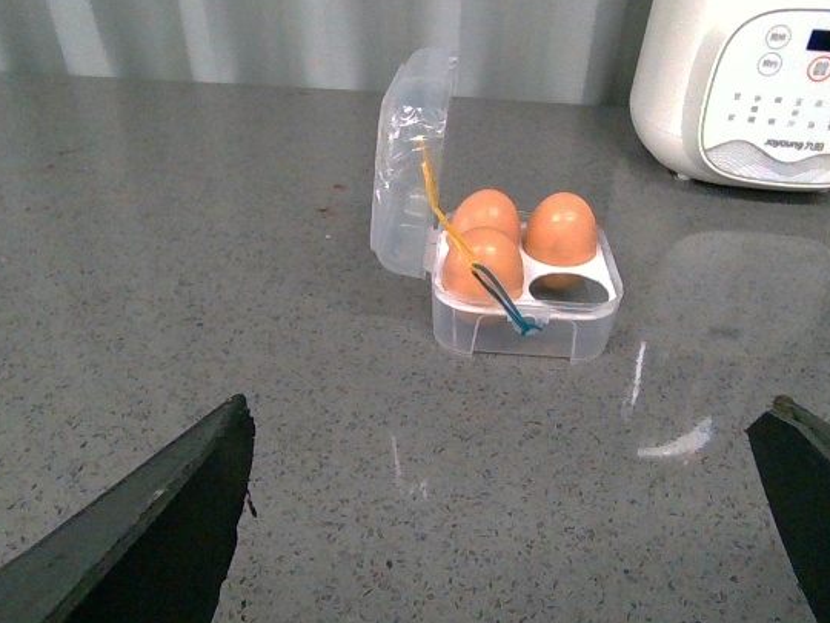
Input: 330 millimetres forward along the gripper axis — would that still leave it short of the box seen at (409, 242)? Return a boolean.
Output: False
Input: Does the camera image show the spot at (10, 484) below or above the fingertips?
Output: Below
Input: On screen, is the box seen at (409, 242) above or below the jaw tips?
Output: Above
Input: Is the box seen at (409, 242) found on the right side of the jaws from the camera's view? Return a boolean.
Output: False
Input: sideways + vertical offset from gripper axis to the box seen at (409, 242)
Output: Left 27 millimetres, then down 62 millimetres
